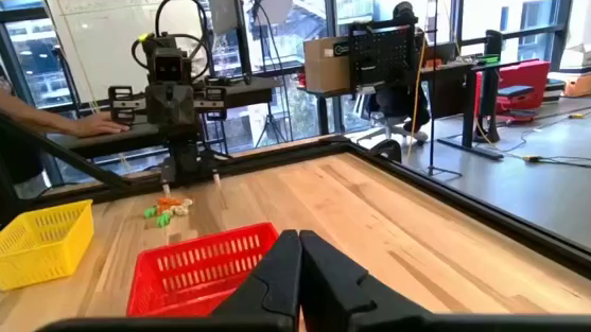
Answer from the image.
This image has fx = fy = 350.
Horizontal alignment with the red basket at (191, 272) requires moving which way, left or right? Left.
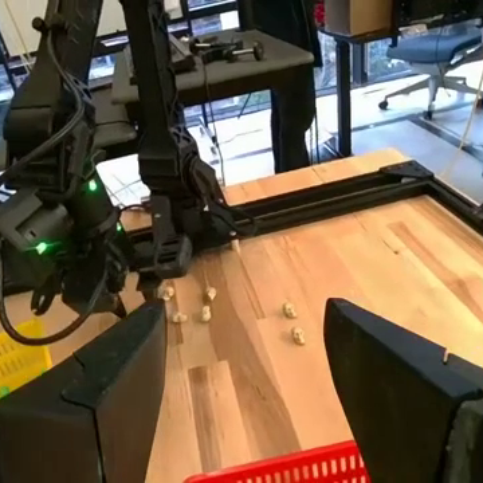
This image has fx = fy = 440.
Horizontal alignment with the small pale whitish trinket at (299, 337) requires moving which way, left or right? Right.
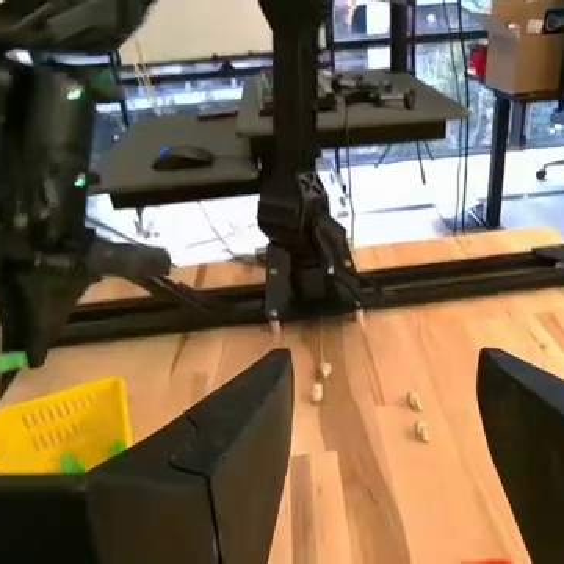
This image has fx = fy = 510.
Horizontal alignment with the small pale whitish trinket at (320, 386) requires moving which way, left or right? Left.
